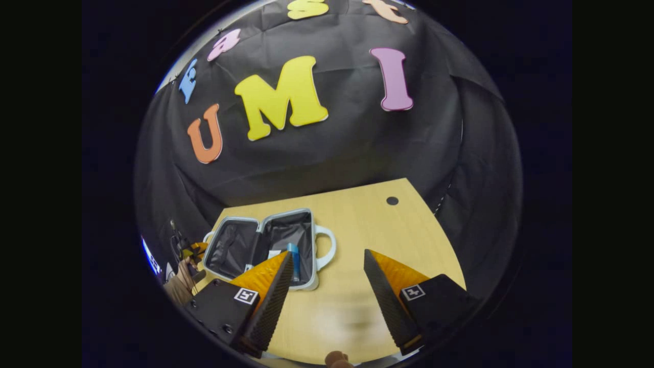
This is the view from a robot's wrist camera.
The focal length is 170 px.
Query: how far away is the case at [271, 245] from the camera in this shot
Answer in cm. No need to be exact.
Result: Approximately 52 cm.
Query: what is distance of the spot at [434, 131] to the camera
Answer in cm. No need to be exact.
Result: Approximately 59 cm.
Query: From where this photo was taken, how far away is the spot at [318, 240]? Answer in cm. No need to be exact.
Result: Approximately 54 cm.
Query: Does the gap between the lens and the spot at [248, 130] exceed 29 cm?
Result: Yes.
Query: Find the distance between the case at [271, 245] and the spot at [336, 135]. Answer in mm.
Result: Approximately 534 mm.
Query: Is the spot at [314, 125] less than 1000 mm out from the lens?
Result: Yes.
